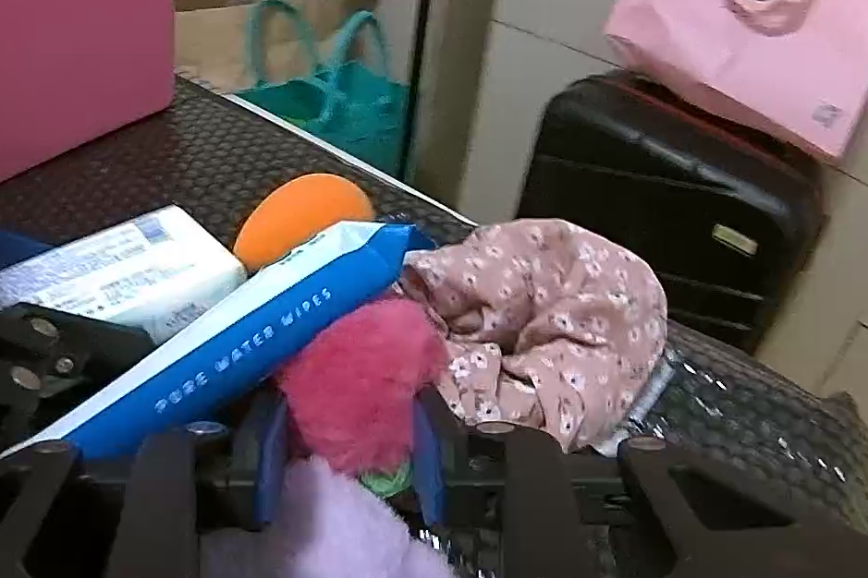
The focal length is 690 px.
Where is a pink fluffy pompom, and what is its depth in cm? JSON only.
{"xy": [359, 392], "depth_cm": 13.2}
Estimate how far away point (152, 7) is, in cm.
31.9
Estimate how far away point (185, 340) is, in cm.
13.2
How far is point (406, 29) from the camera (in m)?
1.284
